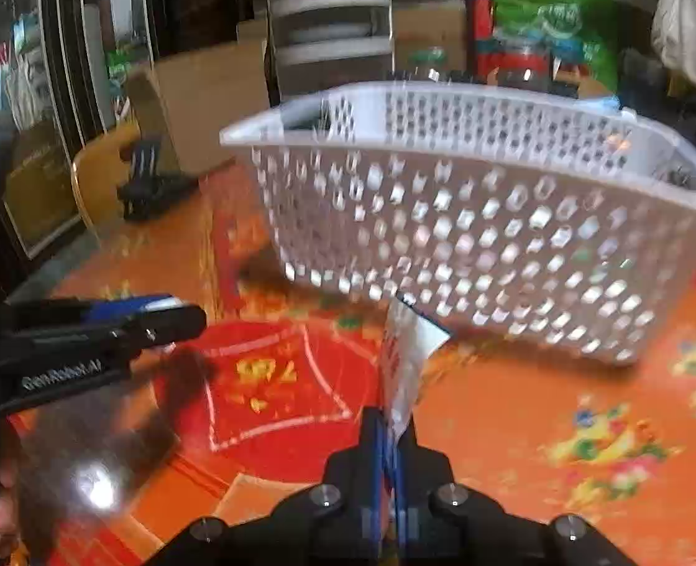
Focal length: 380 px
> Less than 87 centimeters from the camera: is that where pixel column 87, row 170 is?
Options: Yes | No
Yes
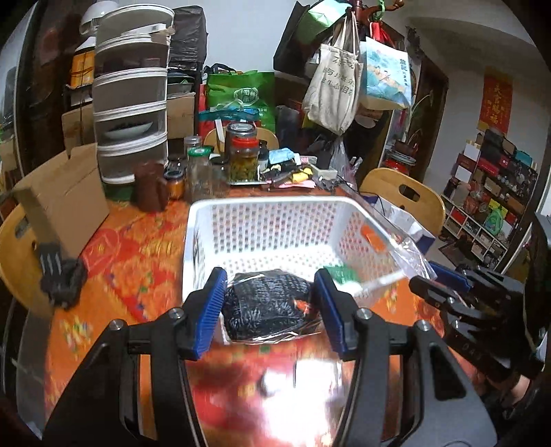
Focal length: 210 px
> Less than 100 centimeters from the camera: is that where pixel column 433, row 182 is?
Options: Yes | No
No
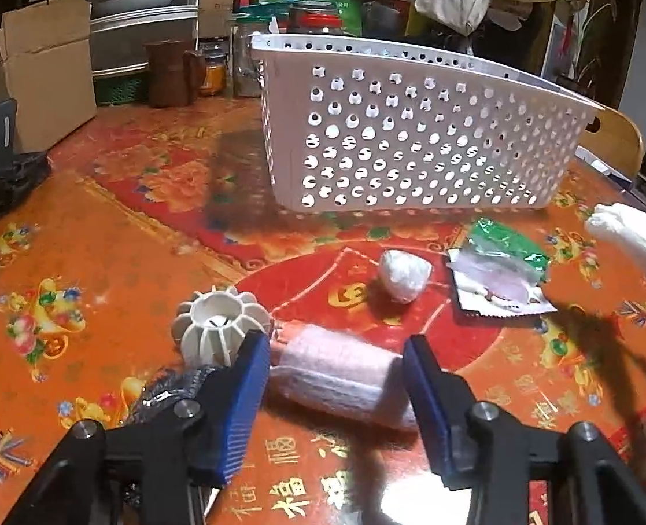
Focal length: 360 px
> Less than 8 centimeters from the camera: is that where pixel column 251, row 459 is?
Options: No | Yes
No
